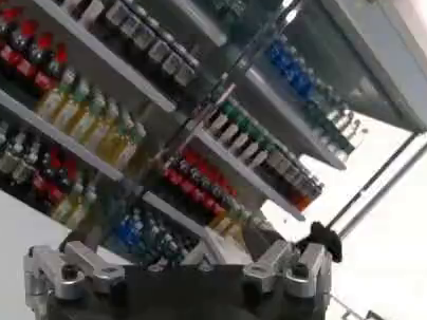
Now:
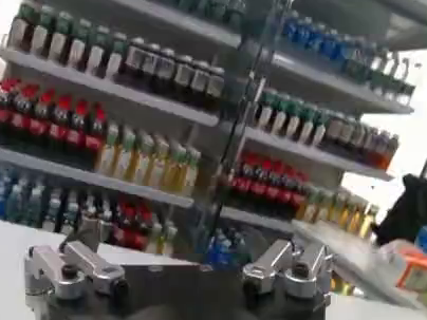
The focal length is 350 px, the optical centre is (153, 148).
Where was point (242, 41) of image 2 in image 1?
[226, 43]
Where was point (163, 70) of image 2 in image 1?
[141, 38]
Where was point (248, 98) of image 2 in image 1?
[211, 99]
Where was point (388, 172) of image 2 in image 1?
[302, 213]
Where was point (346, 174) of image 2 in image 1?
[267, 202]
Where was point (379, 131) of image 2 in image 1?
[311, 175]
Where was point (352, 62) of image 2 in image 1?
[314, 105]
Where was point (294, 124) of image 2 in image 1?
[242, 140]
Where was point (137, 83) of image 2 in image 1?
[111, 40]
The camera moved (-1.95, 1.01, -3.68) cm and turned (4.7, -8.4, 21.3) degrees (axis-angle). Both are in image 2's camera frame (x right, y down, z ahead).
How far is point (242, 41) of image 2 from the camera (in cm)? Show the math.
Same point in image 1: (226, 43)
Lens distortion: small
With the camera's turn undone = (226, 43) rotated by (-4.7, 8.4, -21.3) degrees = (239, 41)
Disparity in x = 239 - 242 = -3 px, too small to triangulate
Depth by eye ≈ 143.3 cm
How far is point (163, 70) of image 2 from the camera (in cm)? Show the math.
Same point in image 1: (141, 38)
Lens distortion: small
With the camera's turn undone = (141, 38) rotated by (-4.7, 8.4, -21.3) degrees = (158, 71)
Disparity in x = 158 - 163 = -5 px, too small to triangulate
Depth by eye ≈ 139.7 cm
